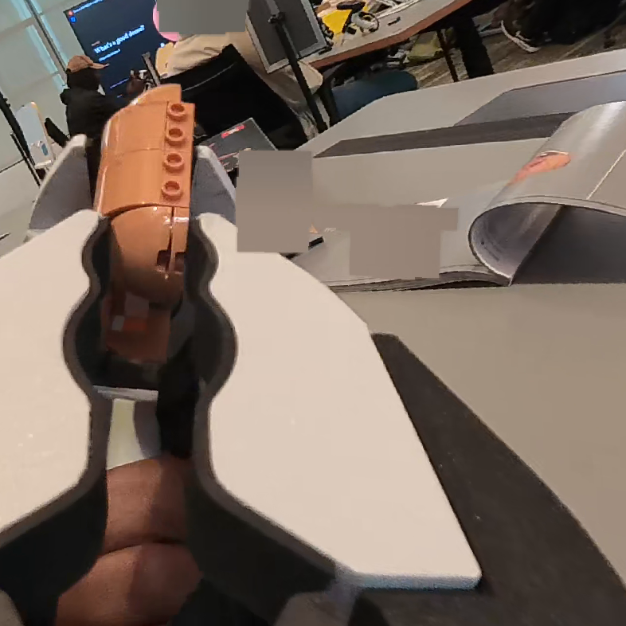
Q1. Tell me if the grey table at column 545, row 449 is farther away than the spot at pixel column 266, row 504.
A1. yes

Q2. The spot at pixel column 623, row 537 is less than 500 millimetres from camera, true?
A2. yes

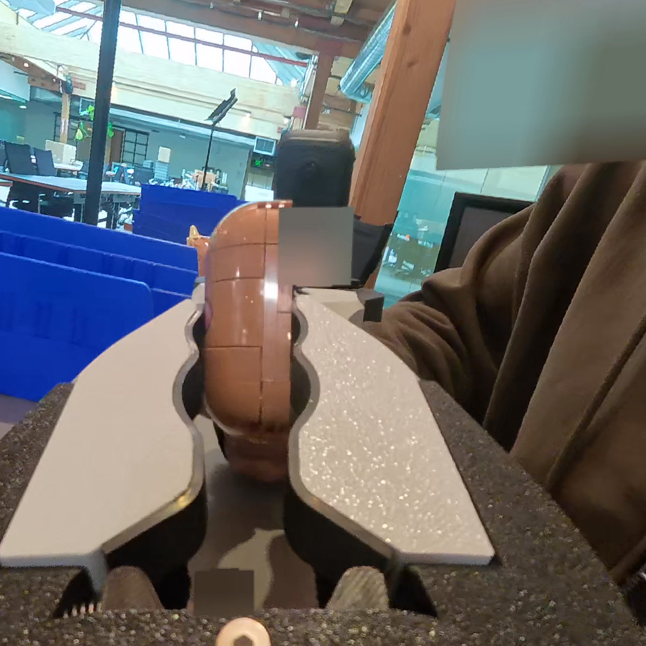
Q3. Tell me if the spot at pixel column 399, row 71 is farther away than the spot at pixel column 270, row 433.
A3. yes

Q4. The spot at pixel column 564, row 485 is less than 700 millimetres from camera, true?
A4. yes

